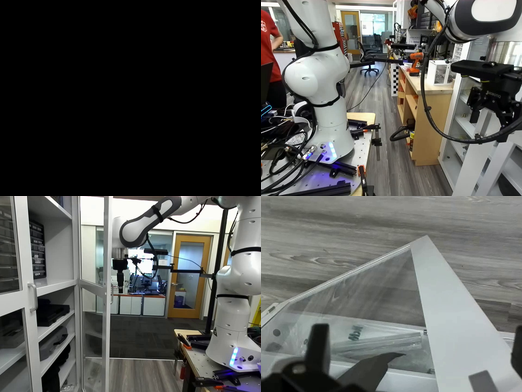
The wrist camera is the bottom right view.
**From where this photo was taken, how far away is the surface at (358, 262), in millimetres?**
around 1360 millimetres

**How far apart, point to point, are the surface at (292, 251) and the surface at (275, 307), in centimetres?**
around 26.8 centimetres

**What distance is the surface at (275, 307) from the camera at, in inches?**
around 47.7 inches

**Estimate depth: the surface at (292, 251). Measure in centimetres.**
around 135.6 centimetres

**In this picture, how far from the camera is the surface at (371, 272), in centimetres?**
around 136.6 centimetres

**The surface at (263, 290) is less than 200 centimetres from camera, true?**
yes

